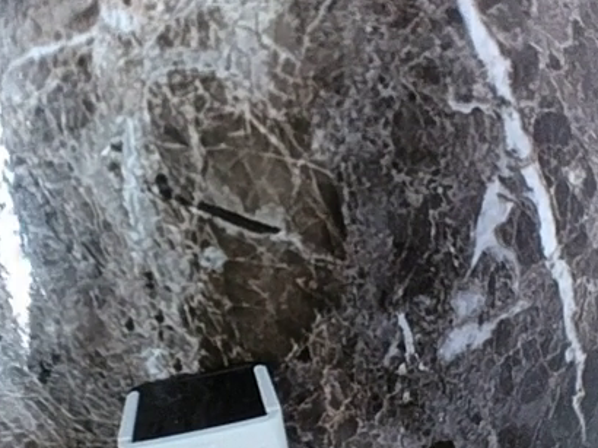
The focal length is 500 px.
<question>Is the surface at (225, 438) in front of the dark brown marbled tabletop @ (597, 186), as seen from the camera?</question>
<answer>yep</answer>
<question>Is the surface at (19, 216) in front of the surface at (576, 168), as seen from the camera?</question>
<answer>yep</answer>
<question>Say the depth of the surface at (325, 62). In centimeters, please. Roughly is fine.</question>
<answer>approximately 10 cm</answer>
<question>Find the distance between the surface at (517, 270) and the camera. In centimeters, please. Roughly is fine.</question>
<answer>approximately 12 cm</answer>
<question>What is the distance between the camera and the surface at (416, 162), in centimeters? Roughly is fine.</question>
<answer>approximately 11 cm</answer>
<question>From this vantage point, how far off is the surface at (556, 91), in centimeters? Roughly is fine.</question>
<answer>approximately 11 cm</answer>
